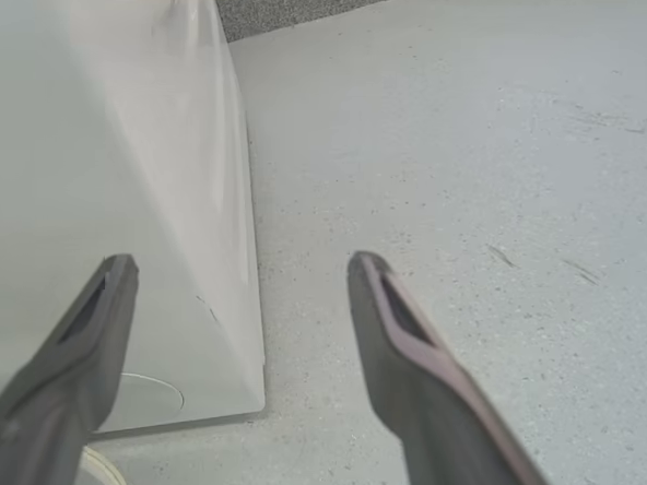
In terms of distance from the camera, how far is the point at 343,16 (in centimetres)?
86.9

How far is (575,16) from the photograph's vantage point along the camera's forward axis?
78.6cm

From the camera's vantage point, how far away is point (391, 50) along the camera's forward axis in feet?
2.62

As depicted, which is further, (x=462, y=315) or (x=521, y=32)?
(x=521, y=32)

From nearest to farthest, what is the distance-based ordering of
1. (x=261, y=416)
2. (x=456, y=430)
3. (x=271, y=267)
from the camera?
(x=456, y=430), (x=261, y=416), (x=271, y=267)

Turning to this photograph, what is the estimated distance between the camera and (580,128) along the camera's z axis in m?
0.65

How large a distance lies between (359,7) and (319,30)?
8.3 centimetres

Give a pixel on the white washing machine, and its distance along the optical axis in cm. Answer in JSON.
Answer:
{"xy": [3, 72], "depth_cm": 17.8}

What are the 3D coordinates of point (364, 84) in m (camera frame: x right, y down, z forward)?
(0.056, -0.221, 0.758)

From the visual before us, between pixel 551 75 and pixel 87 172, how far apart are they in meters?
0.66

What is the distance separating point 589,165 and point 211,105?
414 millimetres

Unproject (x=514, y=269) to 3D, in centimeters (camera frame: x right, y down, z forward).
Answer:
(17.8, 2.4, 54.9)

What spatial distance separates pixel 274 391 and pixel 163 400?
0.12 metres

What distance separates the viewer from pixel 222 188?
0.43 meters

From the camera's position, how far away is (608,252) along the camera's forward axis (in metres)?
0.55

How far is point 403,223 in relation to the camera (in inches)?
23.59

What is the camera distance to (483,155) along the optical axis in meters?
0.65

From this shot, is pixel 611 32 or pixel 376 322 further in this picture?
pixel 611 32
